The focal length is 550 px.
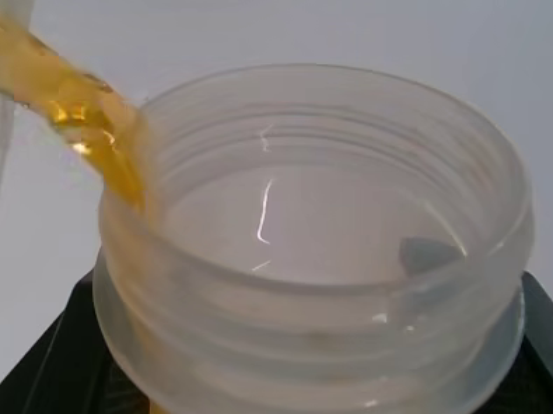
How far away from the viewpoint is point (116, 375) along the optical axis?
64mm

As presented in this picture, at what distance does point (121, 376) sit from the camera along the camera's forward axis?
6.5 cm

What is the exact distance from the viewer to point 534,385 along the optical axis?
0.223ft

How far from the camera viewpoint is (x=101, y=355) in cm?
6.4

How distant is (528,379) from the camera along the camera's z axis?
69mm

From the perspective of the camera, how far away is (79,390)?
61mm

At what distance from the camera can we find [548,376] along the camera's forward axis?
67 millimetres

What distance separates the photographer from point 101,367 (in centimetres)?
6.3
